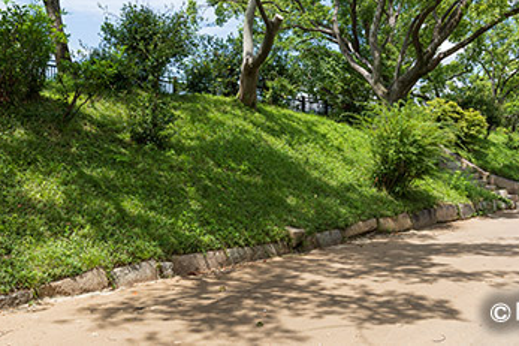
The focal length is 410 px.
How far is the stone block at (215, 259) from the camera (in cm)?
580.5
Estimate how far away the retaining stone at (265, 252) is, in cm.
639.1
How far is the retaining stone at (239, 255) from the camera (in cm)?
610.2
